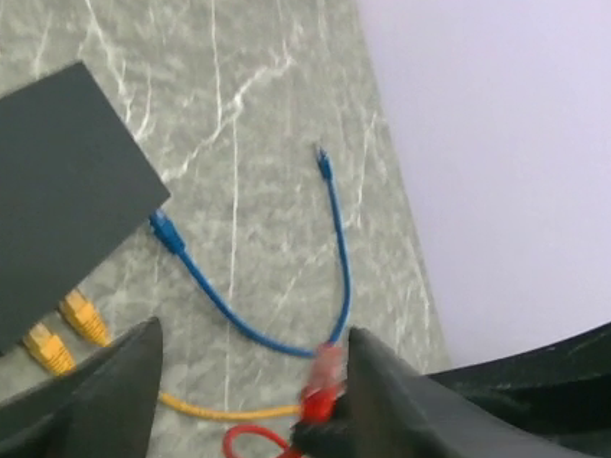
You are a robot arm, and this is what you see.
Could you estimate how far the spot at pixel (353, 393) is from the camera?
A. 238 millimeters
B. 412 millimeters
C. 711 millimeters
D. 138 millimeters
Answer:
D
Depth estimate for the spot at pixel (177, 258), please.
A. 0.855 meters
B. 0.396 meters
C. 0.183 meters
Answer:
B
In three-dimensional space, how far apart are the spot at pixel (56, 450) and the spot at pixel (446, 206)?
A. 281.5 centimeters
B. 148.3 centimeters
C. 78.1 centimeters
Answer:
C
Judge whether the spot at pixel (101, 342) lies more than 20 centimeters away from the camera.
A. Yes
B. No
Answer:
A
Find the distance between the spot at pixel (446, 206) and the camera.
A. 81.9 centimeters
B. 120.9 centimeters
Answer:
A
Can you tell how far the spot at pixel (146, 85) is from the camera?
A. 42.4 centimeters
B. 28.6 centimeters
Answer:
A
